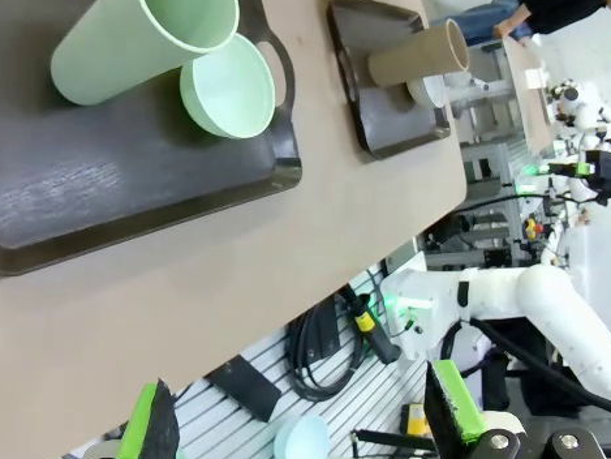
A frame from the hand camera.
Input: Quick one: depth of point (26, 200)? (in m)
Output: 0.332
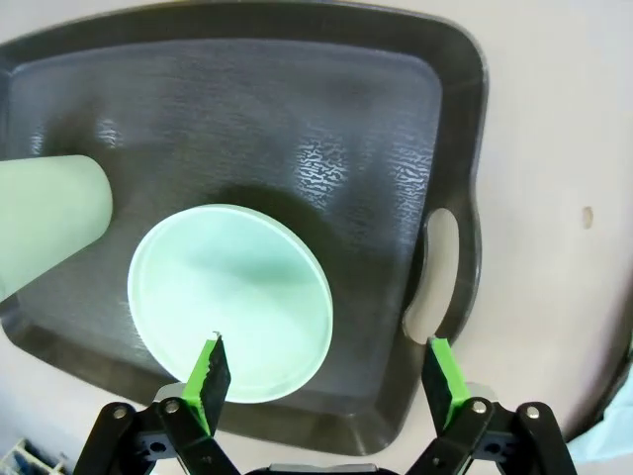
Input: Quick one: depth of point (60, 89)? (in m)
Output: 0.203
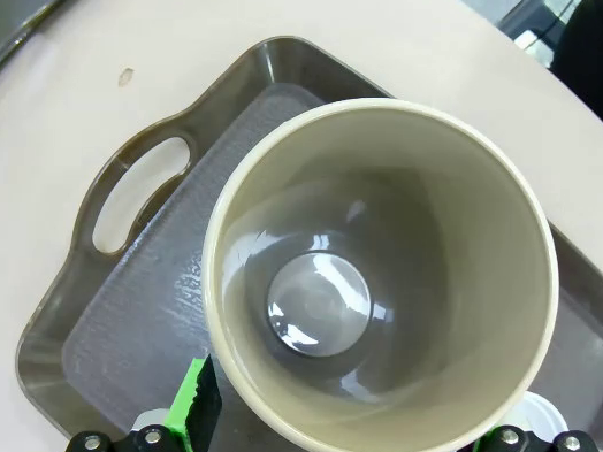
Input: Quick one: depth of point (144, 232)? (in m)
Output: 0.247
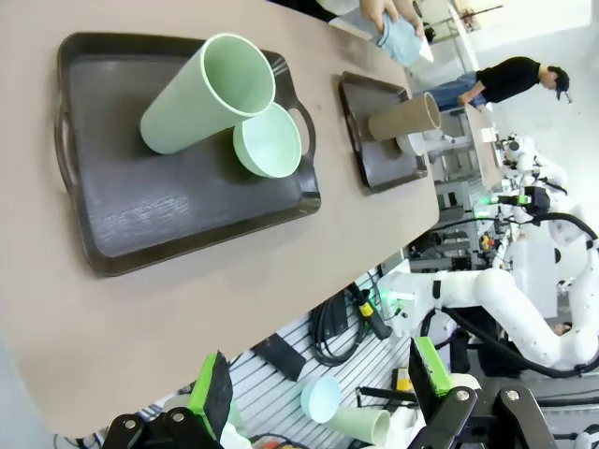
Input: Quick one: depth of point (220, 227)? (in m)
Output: 0.447
